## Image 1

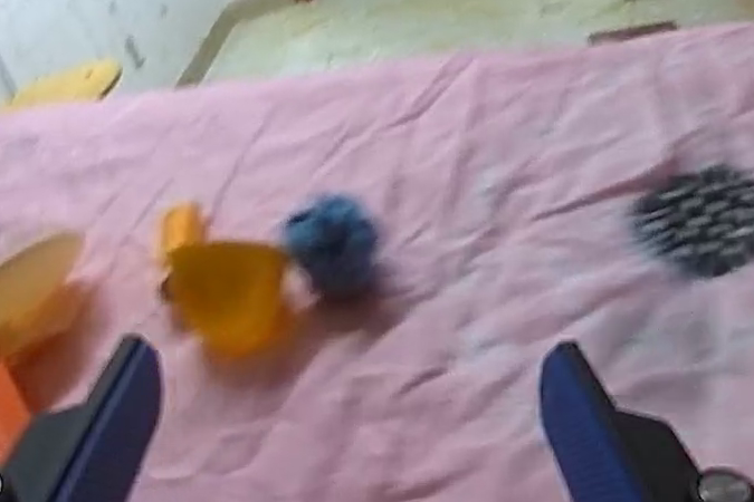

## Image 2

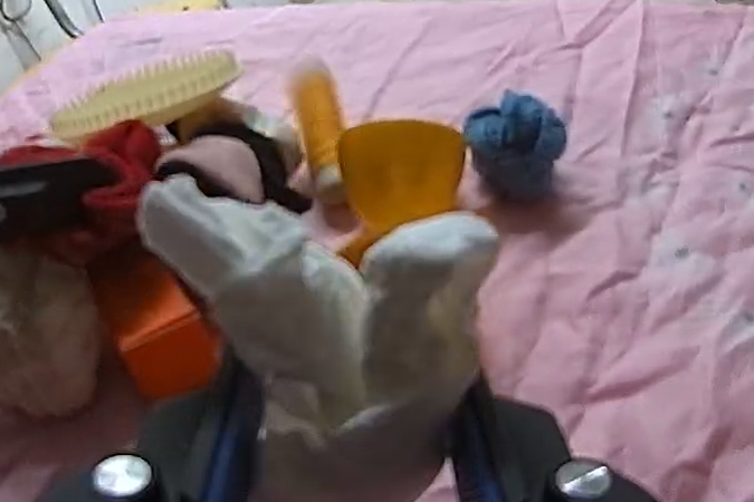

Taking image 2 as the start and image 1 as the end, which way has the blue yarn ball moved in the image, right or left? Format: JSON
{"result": "left"}

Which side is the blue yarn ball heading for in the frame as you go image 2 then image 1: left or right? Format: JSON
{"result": "left"}

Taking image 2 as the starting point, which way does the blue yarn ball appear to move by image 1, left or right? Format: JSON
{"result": "left"}

